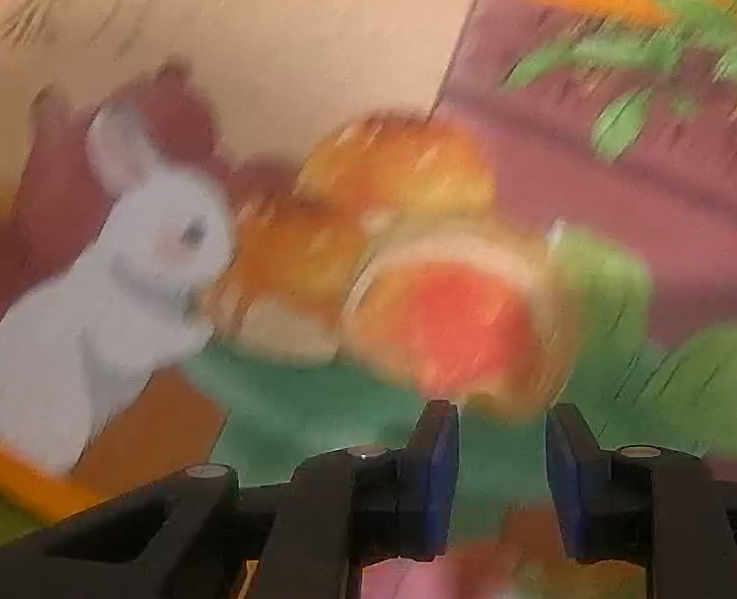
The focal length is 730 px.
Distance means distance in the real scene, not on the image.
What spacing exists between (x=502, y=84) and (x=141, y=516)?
0.583 ft

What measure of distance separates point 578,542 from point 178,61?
219 mm

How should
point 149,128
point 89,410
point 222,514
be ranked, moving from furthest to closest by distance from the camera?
point 149,128 > point 89,410 > point 222,514

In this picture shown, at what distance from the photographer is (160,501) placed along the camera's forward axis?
89 mm

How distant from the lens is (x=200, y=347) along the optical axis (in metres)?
0.223

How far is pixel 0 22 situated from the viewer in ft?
0.929

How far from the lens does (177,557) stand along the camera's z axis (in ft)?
0.242

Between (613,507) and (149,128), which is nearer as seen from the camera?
(613,507)

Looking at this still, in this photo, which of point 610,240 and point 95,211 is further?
point 95,211

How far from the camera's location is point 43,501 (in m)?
0.221

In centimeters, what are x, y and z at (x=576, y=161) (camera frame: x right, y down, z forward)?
(6.1, -4.0, 20.8)

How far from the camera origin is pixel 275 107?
238 mm

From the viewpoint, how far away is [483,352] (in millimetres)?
201

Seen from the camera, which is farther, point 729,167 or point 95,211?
point 95,211

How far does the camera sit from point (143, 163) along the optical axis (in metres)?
0.245

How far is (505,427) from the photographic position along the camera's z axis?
19.3cm

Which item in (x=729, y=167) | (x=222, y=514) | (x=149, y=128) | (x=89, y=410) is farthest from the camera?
(x=149, y=128)

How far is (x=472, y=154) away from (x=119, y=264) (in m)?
0.120

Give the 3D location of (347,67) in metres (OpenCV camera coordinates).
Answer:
(-0.008, -0.076, 0.235)

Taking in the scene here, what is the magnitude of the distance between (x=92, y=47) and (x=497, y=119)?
16.2cm

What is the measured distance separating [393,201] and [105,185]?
0.105 meters

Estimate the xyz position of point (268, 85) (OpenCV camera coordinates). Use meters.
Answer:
(-0.035, -0.071, 0.241)

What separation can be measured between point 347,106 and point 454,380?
0.094 meters
